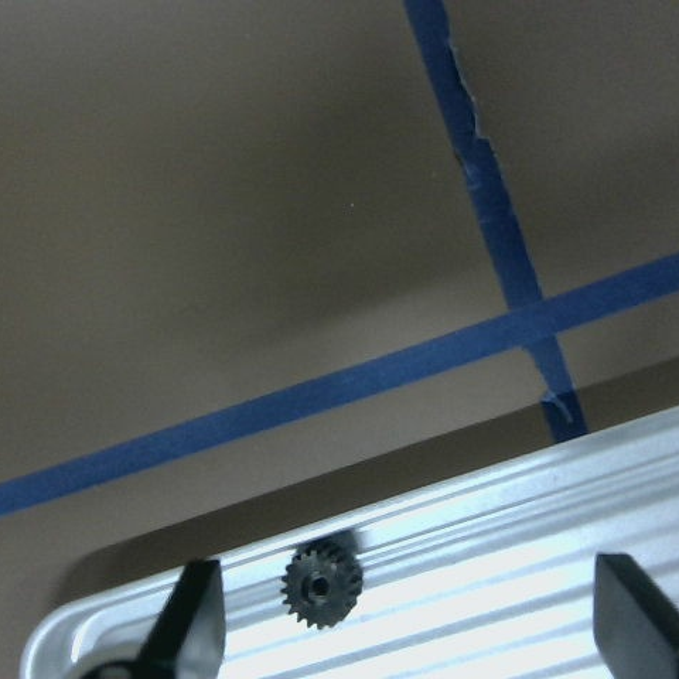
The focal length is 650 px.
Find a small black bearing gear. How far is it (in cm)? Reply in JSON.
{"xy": [323, 580], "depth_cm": 18.4}
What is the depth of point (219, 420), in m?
0.194
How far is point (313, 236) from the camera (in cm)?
18.7
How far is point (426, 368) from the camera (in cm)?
18.5
